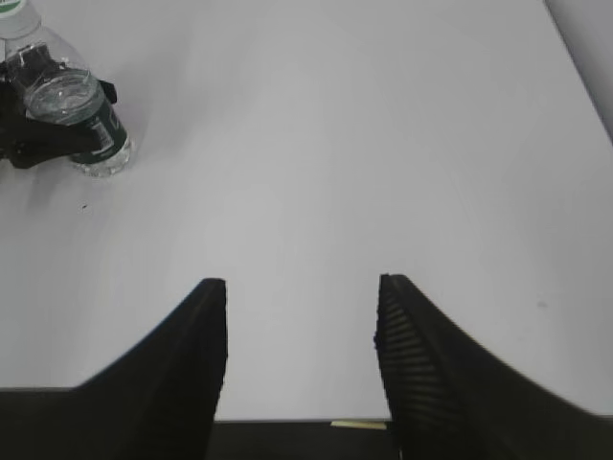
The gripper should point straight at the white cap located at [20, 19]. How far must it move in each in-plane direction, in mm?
left: 217 millimetres, up: 57 millimetres
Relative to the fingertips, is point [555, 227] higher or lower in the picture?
higher
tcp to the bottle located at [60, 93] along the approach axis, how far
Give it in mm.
approx. 308 millimetres
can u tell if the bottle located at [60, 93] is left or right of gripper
left
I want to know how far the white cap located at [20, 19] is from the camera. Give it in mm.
approx. 372 millimetres
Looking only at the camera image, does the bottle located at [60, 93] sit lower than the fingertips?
no
